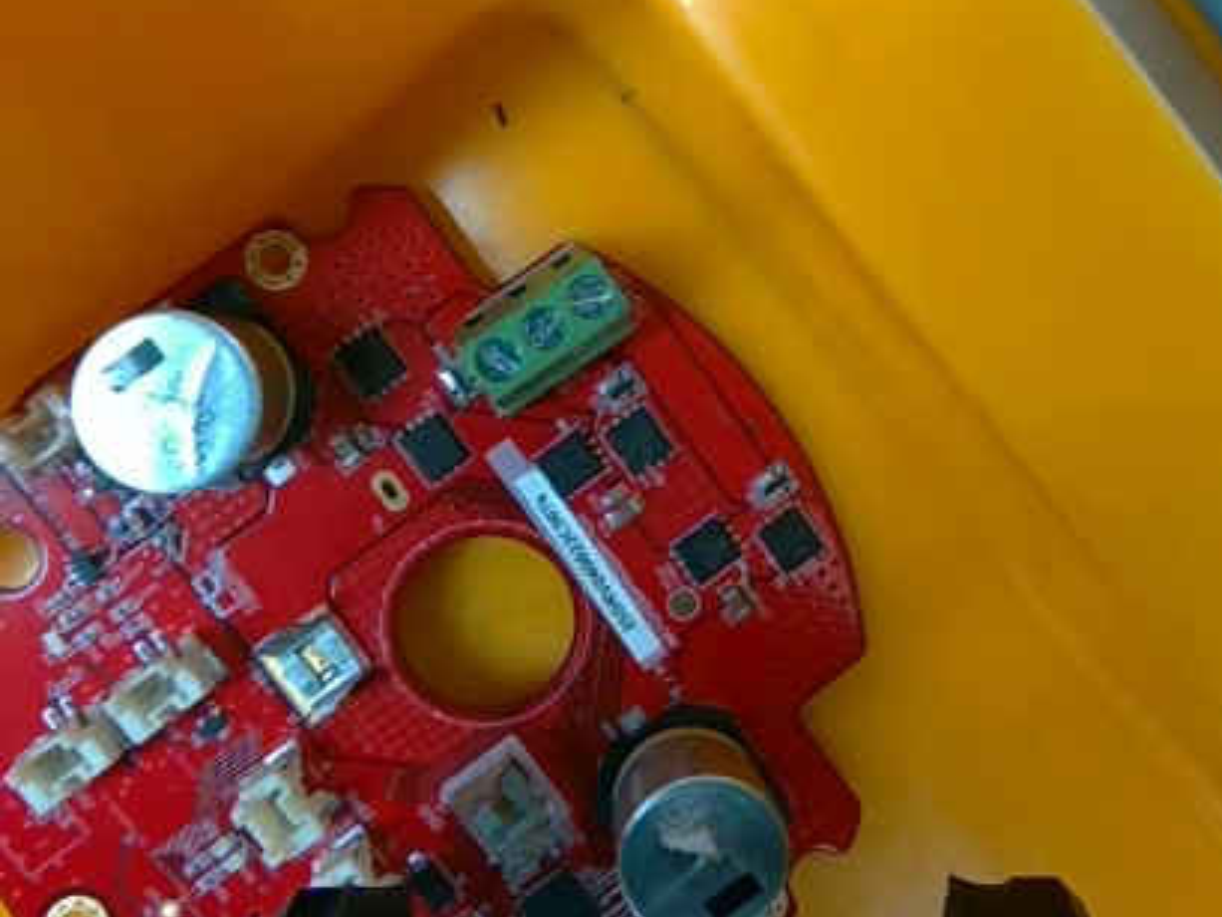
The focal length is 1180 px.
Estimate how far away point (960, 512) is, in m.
0.129
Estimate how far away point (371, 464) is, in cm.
12.0
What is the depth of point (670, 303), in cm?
12.4
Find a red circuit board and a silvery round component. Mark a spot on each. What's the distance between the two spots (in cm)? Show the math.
Red circuit board: at (162, 843), depth ~ 11.7 cm
Silvery round component: at (694, 834), depth ~ 10.7 cm
Gap across the image ~ 5.4 cm
Depth gap = 11.7 - 10.7 = 1.0 cm
Total distance = sqrt(gap across the image**2 + depth gap**2) = sqrt(5.4**2 + 1.0**2) = 5.5 cm
